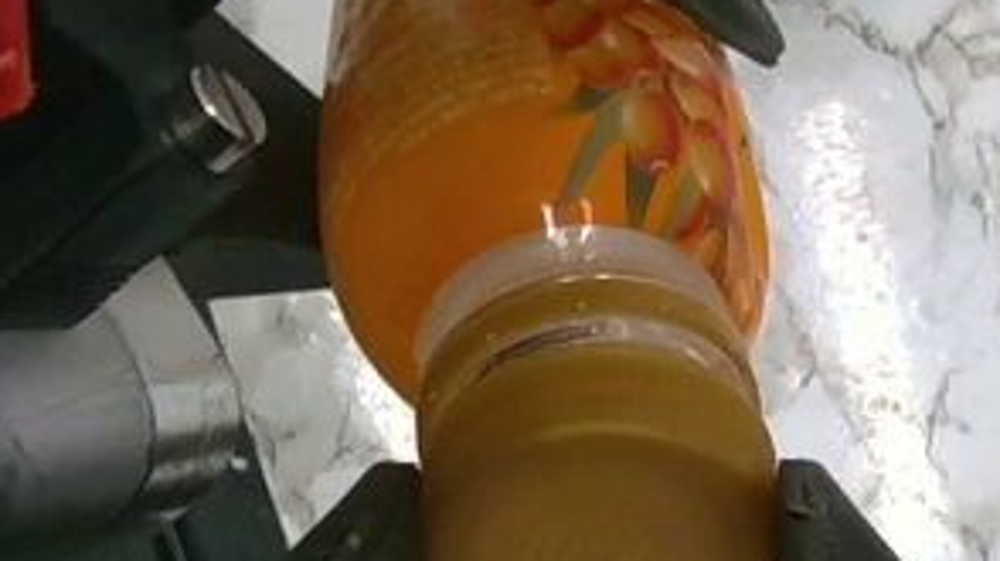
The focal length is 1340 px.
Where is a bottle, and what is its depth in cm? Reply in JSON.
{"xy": [539, 195], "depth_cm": 15.7}
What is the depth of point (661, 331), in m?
0.143
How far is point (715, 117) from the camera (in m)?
0.172
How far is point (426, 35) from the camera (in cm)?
17.1
